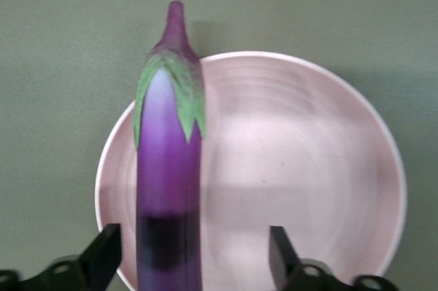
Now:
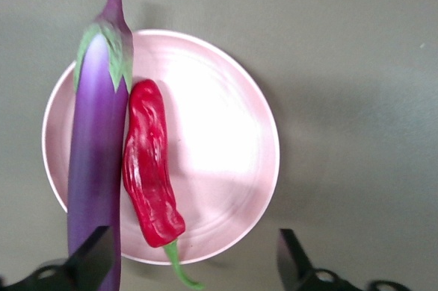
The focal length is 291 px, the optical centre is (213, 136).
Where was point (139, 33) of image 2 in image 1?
[206, 60]
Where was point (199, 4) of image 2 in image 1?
[266, 13]
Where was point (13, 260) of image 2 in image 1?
out of view
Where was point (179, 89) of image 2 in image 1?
[255, 119]
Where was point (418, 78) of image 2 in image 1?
out of view
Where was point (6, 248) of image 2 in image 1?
out of view
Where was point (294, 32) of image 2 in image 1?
[386, 29]
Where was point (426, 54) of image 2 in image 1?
out of view
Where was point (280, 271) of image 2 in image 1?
on the gripper
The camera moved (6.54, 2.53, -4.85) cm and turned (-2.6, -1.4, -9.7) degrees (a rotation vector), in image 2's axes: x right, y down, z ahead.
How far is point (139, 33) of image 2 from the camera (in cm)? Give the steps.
Match in image 1: (206, 60)
Lens distortion: small
With the camera's turn undone = (206, 60) rotated by (2.6, 1.4, 9.7) degrees = (227, 46)
Disparity in x = 227 - 139 = 88 px
Pixels from centre = 227 - 213 = 14 px
Depth = (focal length × move right - pixels from centre × move ahead) / disparity = (291 × 6.54 - 14 × (-4.85)) / 88 = (1903.14 - (-67.9)) / 88 = 1971.04 / 88 = 22.4 cm
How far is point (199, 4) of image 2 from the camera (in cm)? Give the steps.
Match in image 1: (266, 13)
Lens distortion: small
With the camera's turn undone = (266, 13) rotated by (2.6, 1.4, 9.7) degrees = (296, 8)
Disparity in x = 296 - 199 = 97 px
Pixels from centre = 296 - 213 = 83 px
Depth = (focal length × move right - pixels from centre × move ahead) / disparity = (291 × 6.54 - 83 × (-4.85)) / 97 = (1903.14 - (-402.55)) / 97 = 2305.69 / 97 = 23.8 cm
